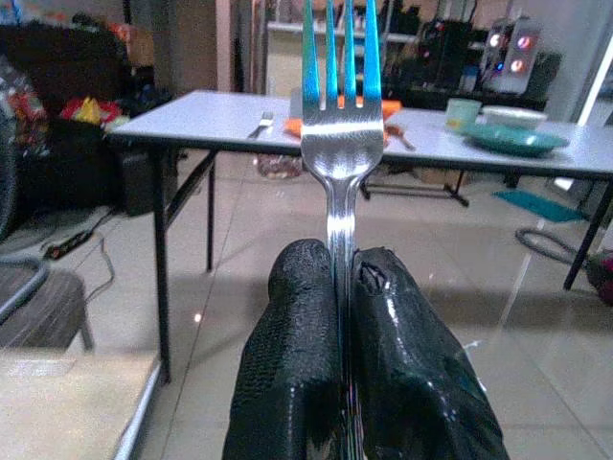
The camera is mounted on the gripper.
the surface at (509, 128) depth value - 92.8 centimeters
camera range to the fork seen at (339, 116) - 11.9 centimeters
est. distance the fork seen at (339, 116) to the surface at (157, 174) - 72.9 centimeters
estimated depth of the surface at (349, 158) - 11.5 centimeters
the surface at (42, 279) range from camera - 71.0 centimeters
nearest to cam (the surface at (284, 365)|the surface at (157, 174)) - the surface at (284, 365)
